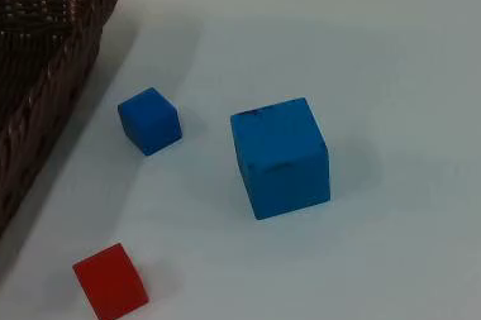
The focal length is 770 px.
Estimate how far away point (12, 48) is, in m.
0.586
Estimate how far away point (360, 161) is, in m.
0.517
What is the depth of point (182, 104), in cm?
56.0
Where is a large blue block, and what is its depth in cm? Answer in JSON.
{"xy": [280, 157], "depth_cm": 45.4}
